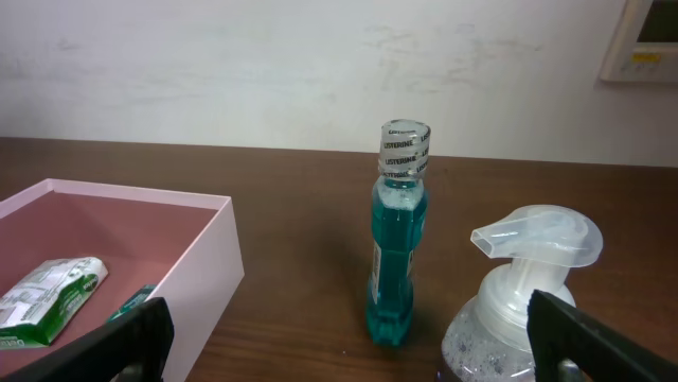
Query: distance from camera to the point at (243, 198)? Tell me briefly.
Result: Close to 48 centimeters.
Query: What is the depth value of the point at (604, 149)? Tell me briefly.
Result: I'd say 57 centimeters.
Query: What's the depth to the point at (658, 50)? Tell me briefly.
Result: 47 centimeters.
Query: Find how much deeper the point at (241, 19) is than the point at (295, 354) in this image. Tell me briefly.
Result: The point at (241, 19) is farther by 26 centimeters.
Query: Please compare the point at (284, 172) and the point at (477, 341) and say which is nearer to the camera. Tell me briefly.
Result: The point at (477, 341).
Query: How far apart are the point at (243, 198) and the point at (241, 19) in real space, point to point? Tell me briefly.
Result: Roughly 28 centimeters.
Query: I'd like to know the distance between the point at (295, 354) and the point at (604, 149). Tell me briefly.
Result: About 60 centimeters.
